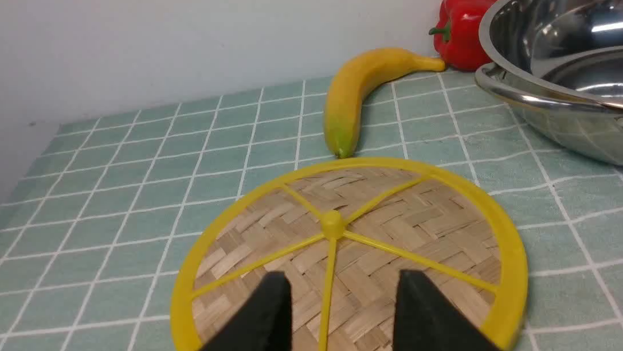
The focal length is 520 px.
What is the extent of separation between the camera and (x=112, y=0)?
521 mm

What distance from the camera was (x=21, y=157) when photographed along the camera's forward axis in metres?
0.63

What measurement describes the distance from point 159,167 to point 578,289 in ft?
1.18

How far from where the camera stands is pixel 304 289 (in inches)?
11.43

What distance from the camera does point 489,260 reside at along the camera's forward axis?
0.29 m

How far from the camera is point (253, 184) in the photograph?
435 millimetres

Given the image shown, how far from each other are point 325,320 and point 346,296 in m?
0.02

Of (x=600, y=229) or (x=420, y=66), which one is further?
(x=420, y=66)

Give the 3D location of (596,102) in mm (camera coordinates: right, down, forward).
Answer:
(174, -44, 311)

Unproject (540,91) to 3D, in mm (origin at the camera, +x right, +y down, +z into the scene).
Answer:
(151, -55, 337)

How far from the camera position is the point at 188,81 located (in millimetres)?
576

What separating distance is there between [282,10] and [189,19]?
0.09m

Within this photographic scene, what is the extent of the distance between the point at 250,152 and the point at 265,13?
0.505 ft

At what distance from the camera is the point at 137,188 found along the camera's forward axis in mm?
466

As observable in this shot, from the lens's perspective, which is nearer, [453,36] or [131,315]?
[131,315]

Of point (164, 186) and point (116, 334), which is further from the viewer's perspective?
point (164, 186)

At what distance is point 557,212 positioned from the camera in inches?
13.28
